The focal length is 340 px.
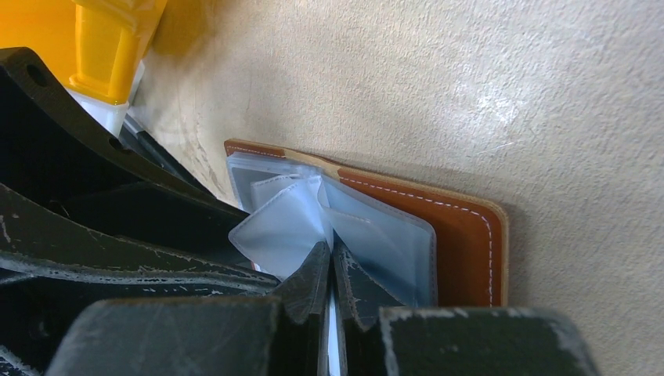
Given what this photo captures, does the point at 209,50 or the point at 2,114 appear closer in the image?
the point at 2,114

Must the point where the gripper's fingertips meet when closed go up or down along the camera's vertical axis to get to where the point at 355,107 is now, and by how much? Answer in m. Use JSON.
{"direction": "up", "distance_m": 0.054}

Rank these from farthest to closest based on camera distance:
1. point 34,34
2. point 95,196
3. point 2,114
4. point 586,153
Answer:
point 34,34 → point 95,196 → point 2,114 → point 586,153

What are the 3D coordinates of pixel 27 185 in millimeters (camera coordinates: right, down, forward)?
(-107, -3, 115)

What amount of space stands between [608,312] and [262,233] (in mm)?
117

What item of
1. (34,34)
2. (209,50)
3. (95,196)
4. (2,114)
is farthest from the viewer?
(34,34)

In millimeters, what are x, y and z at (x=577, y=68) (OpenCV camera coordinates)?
(47, -24, 65)

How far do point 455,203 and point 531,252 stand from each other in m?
0.023

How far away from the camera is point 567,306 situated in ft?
0.282

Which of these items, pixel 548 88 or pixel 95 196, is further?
pixel 95 196

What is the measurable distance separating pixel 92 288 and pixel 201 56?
0.127 metres

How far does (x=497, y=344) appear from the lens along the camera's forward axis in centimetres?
3.1

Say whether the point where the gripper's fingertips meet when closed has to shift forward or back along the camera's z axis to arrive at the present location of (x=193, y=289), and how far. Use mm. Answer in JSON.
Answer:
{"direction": "back", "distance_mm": 34}

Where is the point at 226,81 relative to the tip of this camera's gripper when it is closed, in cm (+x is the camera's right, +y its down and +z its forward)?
(-5.4, -8.2, 2.1)

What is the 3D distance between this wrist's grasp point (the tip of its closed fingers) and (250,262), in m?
0.039

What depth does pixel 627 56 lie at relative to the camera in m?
0.060

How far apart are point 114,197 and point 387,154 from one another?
0.338ft

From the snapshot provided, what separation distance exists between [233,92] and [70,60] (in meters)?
0.123

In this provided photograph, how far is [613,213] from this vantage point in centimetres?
7.1

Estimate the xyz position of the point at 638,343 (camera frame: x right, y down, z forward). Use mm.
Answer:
(69, 34, 77)

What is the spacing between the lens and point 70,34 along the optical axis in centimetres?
20.6

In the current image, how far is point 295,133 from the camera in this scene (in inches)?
5.68

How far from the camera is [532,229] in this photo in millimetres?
85

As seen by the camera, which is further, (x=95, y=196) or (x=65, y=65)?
(x=65, y=65)

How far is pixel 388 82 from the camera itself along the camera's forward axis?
0.325ft

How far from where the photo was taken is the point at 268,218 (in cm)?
14.2

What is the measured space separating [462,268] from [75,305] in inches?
4.73
